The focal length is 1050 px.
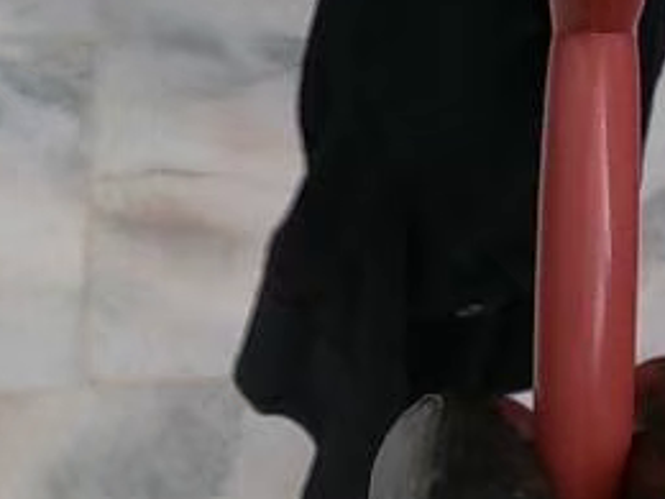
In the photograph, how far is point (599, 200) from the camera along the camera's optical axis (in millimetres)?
89

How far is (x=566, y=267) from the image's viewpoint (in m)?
0.09

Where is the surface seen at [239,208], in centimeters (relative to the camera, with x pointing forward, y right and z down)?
(93.9, -7.8, -3.3)

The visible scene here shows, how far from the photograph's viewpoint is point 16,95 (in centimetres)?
98.4

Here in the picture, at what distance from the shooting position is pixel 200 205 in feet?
3.08

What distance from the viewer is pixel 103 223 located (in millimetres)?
929

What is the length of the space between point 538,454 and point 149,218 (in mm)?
869

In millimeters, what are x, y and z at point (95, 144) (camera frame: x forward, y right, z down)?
(963, -202, -88)

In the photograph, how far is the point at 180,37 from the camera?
3.331ft

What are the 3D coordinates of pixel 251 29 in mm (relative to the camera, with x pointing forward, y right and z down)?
(1022, -70, -204)

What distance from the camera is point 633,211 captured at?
0.297 ft

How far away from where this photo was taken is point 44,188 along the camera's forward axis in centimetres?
94.3

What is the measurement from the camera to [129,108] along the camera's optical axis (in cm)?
98.0
